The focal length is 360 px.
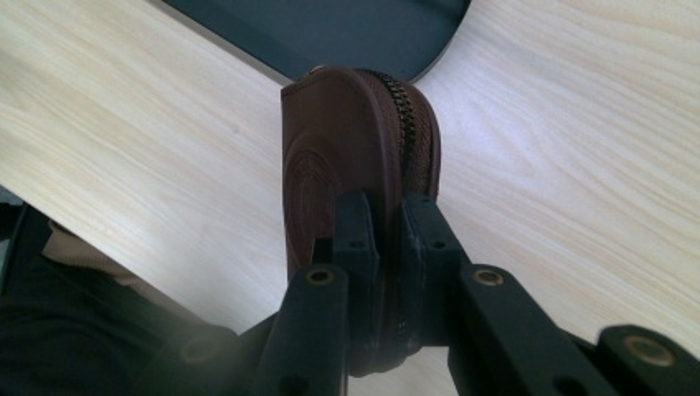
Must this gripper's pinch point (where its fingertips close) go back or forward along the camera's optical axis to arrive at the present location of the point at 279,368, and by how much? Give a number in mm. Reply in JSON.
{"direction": "back", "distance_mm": 63}

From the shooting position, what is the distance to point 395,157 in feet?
0.352

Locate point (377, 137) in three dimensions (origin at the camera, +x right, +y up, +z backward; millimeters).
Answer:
(8, 17, -105)

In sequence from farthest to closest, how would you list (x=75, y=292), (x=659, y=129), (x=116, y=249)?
(x=75, y=292) > (x=116, y=249) > (x=659, y=129)

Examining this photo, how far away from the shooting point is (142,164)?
0.941ft

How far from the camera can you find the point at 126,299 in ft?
1.176

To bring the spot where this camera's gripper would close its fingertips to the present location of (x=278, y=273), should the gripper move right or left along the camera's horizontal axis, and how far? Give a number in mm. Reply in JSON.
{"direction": "left", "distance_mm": 66}

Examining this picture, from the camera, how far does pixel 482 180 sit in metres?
0.259

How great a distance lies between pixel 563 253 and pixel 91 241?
0.376 metres

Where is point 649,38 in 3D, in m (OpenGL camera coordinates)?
(0.198, 0.105, -0.235)

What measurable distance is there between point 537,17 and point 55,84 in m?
0.368

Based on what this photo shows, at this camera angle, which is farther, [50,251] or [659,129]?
[50,251]

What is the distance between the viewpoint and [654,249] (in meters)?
0.253

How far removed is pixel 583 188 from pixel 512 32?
4.74 inches

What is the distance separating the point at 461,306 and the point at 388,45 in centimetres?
22.3

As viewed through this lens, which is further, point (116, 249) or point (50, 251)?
point (50, 251)

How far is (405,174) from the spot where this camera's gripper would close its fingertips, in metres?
0.019

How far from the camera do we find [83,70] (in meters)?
0.282

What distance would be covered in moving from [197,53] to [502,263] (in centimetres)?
27.8

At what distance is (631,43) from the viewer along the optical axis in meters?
0.237

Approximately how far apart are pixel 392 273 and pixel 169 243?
0.825 feet

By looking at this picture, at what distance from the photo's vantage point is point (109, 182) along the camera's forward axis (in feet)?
0.959

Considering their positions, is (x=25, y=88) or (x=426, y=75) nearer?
(x=426, y=75)

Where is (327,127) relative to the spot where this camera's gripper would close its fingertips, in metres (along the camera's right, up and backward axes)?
(-0.017, 0.032, -0.021)

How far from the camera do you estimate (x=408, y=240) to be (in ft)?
0.278

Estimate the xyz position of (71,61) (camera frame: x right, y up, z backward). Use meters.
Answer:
(-0.220, 0.108, -0.283)

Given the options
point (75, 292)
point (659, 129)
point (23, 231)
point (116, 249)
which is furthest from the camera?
point (23, 231)
